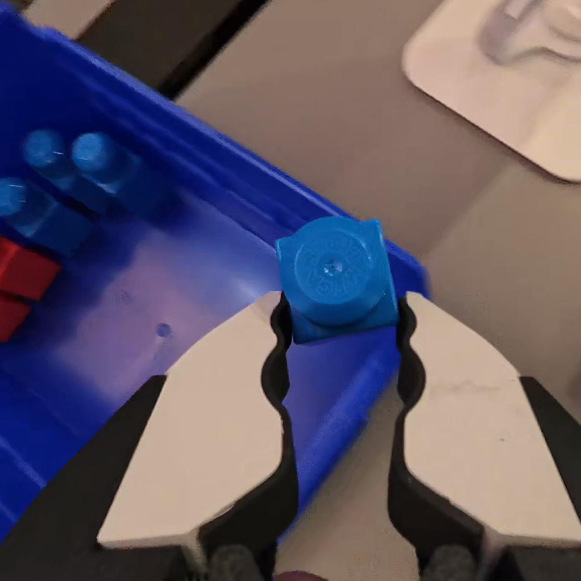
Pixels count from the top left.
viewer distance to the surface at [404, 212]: 286 millimeters.
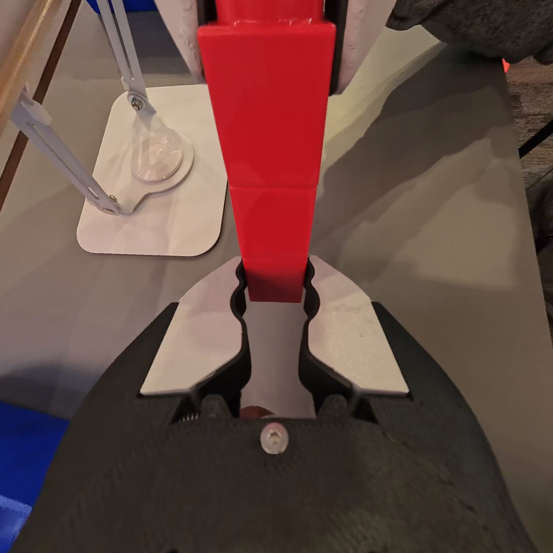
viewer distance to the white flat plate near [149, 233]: 252 millimeters.
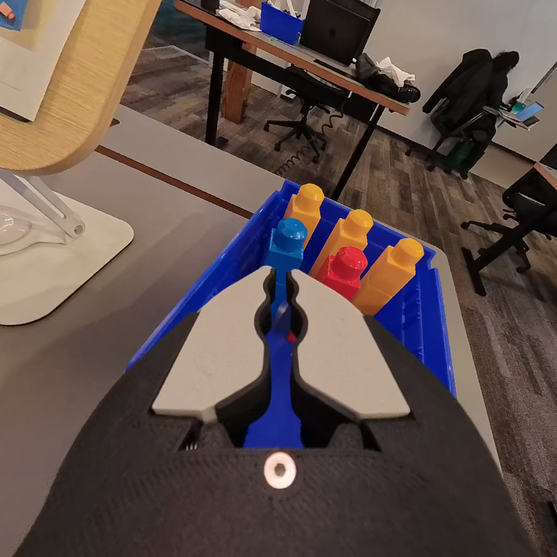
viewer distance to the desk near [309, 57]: 1354 millimeters.
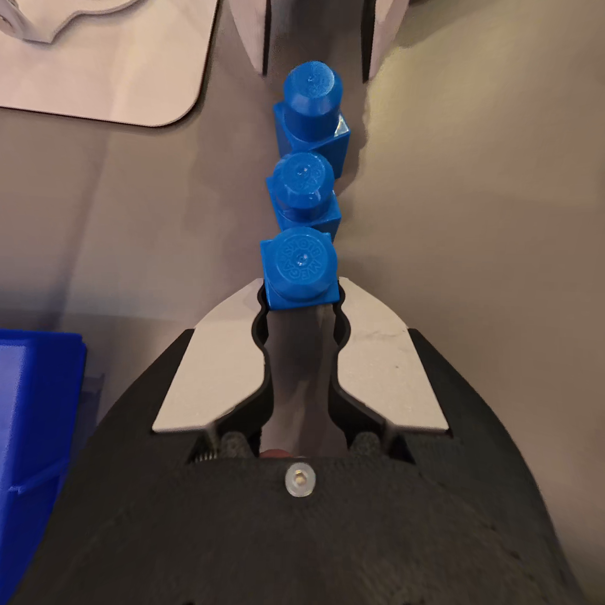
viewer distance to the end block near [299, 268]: 90 millimeters.
